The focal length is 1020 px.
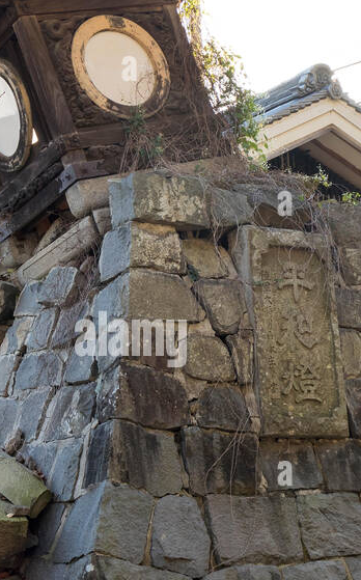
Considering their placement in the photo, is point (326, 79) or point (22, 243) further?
point (326, 79)

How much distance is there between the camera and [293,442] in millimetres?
8084

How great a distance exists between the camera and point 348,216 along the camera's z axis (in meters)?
9.12

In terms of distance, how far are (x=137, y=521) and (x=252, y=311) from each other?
79.5 inches

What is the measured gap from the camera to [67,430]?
798cm

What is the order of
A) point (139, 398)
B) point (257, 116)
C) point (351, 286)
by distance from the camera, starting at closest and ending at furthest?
point (139, 398)
point (351, 286)
point (257, 116)

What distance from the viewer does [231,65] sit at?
9673mm

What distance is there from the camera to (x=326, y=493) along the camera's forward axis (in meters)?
8.04

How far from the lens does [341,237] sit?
29.6ft

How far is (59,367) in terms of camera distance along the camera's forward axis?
8.61 metres

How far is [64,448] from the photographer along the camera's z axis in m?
7.87

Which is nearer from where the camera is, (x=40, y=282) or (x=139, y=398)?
(x=139, y=398)

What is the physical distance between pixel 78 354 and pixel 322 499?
225 centimetres

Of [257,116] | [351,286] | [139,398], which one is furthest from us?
[257,116]

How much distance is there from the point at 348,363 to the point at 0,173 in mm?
3910

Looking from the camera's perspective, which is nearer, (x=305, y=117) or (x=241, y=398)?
(x=241, y=398)

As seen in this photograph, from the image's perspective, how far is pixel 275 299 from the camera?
27.3 ft

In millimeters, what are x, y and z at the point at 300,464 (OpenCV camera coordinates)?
(945, 1375, 8023)

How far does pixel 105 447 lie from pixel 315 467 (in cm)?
183

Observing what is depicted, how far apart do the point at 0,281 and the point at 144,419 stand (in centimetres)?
321

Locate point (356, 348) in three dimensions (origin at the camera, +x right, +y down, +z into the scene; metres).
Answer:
(1.48, 0.50, 8.72)

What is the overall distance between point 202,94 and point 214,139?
0.46 m

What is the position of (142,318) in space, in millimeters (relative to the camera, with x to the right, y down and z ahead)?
(-287, 214, 7741)
